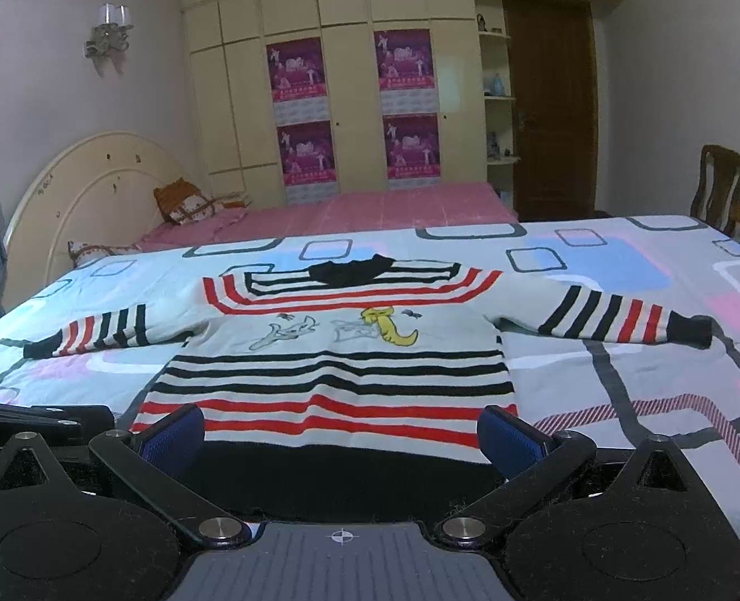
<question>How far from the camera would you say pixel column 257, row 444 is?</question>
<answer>approx. 0.36 metres</answer>
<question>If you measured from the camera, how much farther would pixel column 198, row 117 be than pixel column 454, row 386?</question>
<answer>approx. 2.16 metres</answer>
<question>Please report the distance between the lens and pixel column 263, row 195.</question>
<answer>approx. 2.87 metres</answer>
